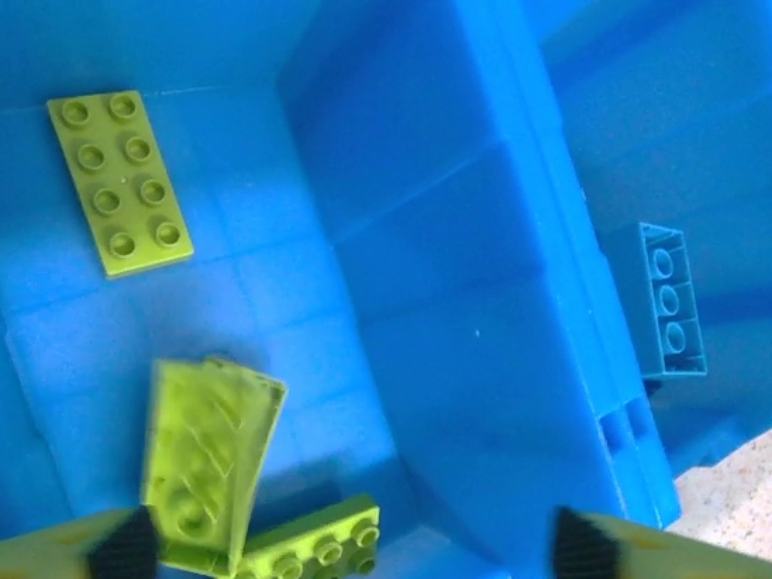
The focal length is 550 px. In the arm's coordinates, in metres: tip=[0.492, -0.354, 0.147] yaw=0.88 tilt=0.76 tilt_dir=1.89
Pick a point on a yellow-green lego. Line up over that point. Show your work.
Yellow-green lego: at (103, 130)
Spot straight below the gripper: (219, 481)
Offset right in the image: about -0.043 m
Offset up in the image: about 0.121 m
Image right, in the arm's axes = (cos(yaw), sin(yaw)) = (cos(0.88), sin(0.88)) = (0.637, 0.771)
Image up, in the arm's axes = (-sin(yaw), cos(yaw)) = (-0.771, 0.637)
Move = offset right * image right + offset up * image up = -0.043 * (0.637, 0.771) + 0.121 * (-0.771, 0.637) = (-0.121, 0.044) m
New position = tip + move = (0.492, -0.354) + (-0.121, 0.044) = (0.371, -0.310) m
Distance to move = sqrt((-0.121)^2 + 0.044^2) = 0.129 m
Lined up before the move (within 0.02 m)? 0.129 >= 0.02, so no
